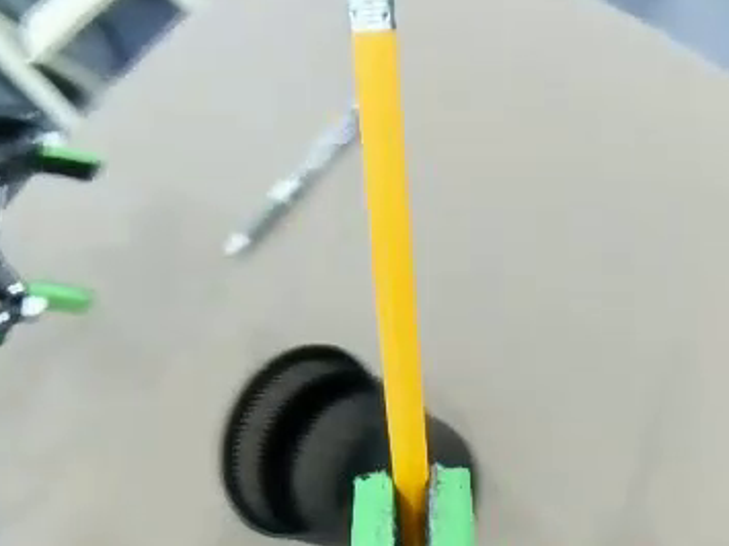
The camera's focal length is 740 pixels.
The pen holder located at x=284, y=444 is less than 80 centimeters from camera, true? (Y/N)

Y

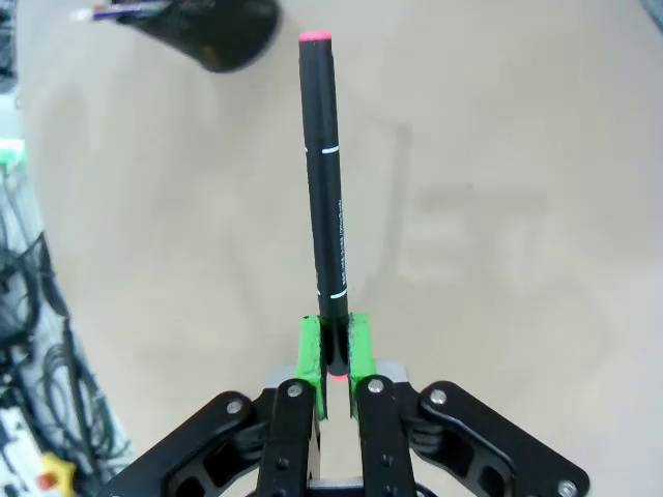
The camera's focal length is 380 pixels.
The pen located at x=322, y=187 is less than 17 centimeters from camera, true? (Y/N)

Y

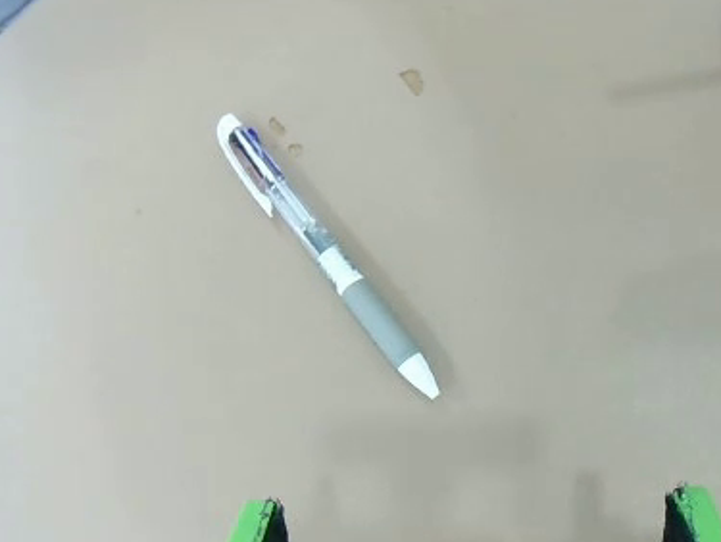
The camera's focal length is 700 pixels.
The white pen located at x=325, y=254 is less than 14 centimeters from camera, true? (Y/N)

N

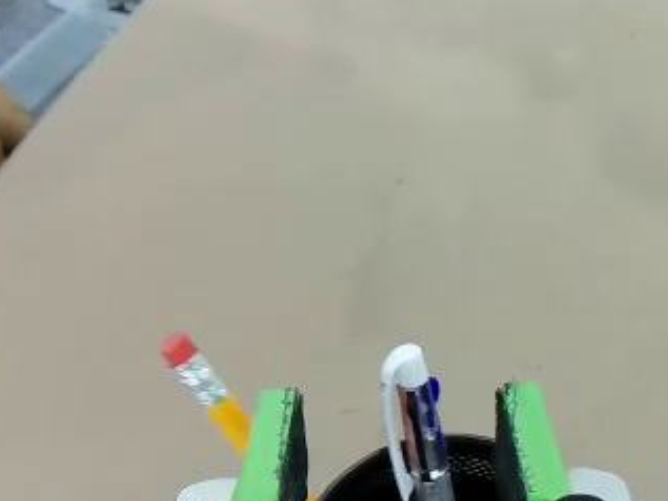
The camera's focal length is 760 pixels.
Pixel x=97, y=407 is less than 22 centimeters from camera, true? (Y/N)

N

